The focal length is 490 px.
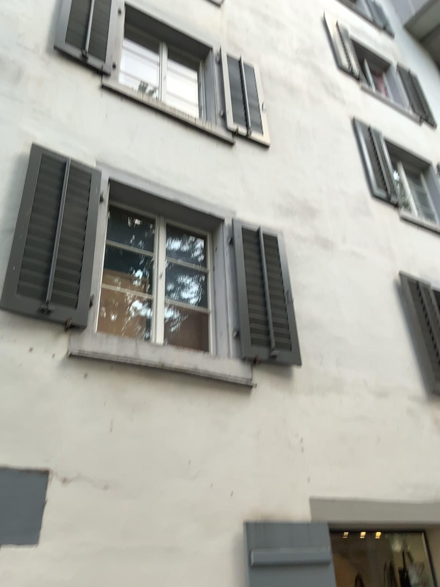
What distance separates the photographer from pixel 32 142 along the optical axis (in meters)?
3.69

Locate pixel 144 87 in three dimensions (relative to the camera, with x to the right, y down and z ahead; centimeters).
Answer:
(-74, -199, 475)

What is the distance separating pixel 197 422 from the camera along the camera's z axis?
11.0 feet

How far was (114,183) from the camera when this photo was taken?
403cm

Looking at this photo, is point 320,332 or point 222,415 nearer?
point 222,415

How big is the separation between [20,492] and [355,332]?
322 cm

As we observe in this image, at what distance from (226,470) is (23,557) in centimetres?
132

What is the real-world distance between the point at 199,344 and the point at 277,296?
2.61ft

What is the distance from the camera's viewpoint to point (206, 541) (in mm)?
2992

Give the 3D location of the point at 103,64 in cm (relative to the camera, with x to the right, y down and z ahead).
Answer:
(-109, -210, 452)

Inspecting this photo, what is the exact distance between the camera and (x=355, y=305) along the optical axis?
4898 millimetres

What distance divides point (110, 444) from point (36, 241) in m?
1.41

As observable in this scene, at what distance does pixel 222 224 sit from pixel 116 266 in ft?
3.30

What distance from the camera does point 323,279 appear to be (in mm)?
4820

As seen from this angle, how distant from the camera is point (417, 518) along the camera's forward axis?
394 centimetres

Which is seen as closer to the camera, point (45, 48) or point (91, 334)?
point (91, 334)

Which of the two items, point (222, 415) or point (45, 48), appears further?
point (45, 48)

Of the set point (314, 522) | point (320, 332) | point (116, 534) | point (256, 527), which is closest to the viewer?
point (116, 534)

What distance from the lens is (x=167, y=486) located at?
120 inches

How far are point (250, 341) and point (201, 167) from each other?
1.81 m

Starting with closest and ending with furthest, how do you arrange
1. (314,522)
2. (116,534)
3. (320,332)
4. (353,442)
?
1. (116,534)
2. (314,522)
3. (353,442)
4. (320,332)

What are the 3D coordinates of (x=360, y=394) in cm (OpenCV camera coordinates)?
(123, 90, 432)

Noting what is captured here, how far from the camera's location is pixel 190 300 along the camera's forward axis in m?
4.13
